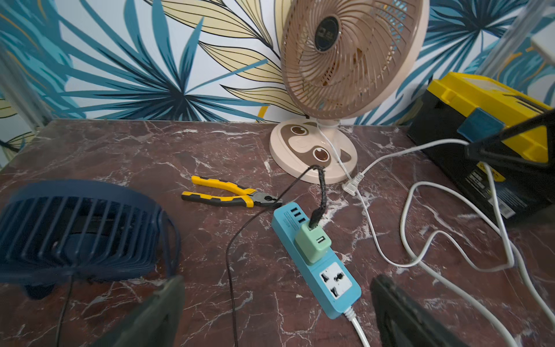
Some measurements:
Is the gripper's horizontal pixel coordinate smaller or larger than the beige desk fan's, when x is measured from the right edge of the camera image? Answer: larger
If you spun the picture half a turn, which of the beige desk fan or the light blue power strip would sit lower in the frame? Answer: the beige desk fan
